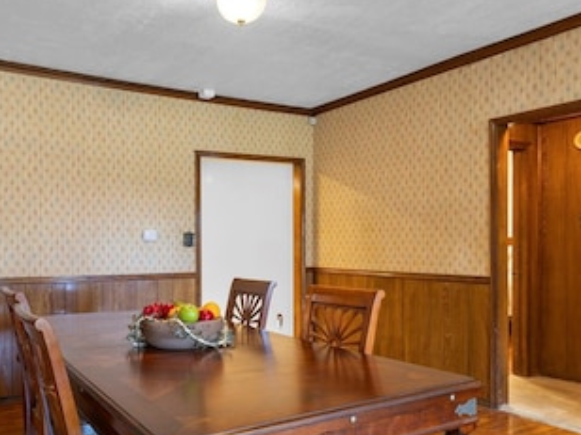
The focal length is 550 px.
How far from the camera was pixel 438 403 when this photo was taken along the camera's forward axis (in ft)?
5.18

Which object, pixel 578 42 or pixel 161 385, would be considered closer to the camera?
pixel 161 385

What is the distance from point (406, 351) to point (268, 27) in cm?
278

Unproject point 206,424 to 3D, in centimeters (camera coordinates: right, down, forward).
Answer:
(-19, 47, 119)

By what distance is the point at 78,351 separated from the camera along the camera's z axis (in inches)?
76.1

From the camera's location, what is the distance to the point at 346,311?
2.31 metres

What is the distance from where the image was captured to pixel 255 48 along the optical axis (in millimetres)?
3920

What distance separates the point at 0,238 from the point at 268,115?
2.72 m

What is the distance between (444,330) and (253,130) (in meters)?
2.45

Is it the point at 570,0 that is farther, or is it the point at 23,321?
the point at 570,0

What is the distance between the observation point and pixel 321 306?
94.2 inches

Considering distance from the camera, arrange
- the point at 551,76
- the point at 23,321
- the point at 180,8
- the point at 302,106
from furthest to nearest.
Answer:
the point at 302,106, the point at 551,76, the point at 180,8, the point at 23,321

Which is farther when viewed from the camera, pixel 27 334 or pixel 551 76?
pixel 551 76

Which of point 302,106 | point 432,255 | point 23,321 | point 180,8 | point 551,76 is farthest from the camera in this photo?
point 302,106

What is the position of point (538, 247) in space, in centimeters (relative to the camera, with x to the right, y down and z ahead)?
(210, 28, 508)

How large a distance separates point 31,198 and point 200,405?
10.4ft

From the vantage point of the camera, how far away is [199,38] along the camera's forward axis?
3682mm

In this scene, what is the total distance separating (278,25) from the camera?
11.6 feet

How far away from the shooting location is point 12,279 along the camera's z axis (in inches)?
150

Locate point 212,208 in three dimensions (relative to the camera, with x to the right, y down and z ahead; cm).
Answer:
(-74, -8, 504)

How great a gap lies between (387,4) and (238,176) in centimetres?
233

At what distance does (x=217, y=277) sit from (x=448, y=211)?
2.07m

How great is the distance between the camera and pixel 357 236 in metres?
5.13
